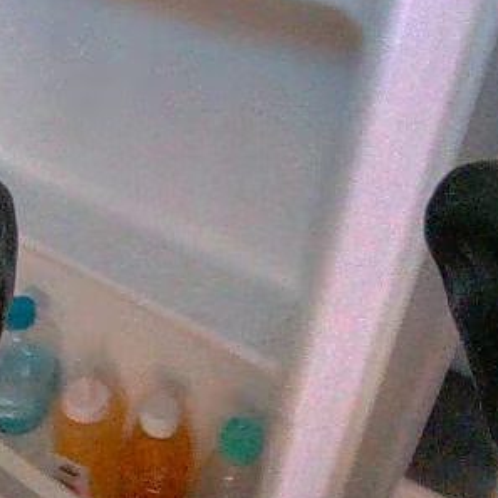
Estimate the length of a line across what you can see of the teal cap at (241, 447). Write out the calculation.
Physical size: about 3.1 cm
Edges: (241, 418), (241, 465)
Size in the image = 465 - 418 = 47 px
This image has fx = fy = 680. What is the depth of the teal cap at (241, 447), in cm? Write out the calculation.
Depth = focal length * physical size / size in the image = 680 * 3.1 / 47 = 44.9 cm
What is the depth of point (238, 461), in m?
0.47
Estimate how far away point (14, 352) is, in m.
0.56
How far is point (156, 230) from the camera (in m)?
0.43
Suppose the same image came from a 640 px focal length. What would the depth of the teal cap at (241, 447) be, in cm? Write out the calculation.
Depth = focal length * physical size / size in the image = 640 * 3.1 / 47 = 42.2 cm
